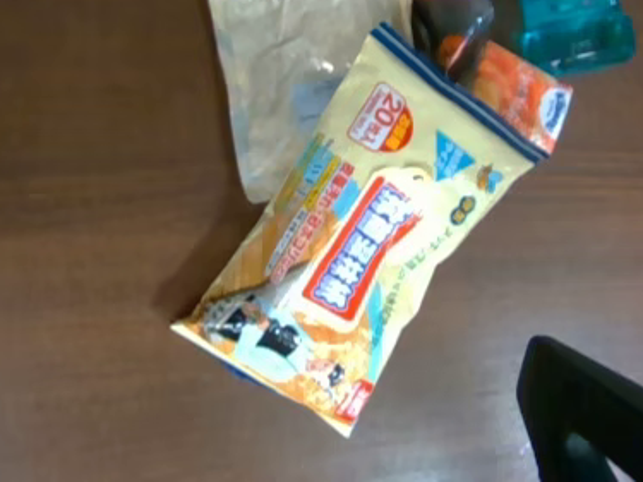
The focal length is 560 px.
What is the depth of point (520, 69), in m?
0.376
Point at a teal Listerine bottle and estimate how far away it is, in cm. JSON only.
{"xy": [575, 38], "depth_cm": 37.8}
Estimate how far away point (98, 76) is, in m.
0.350
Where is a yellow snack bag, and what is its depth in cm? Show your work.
Pixel: (414, 158)
Edge pixels: (256, 380), (462, 90)
Size in the image = sqrt((462 - 256)**2 + (380 - 90)**2) = 356 px
Actual size ~ 21.4 cm
Distance = focal length * actual size / size in the image = 560 * 21.4 / 356 = 33.7 cm
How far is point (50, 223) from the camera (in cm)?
34.0
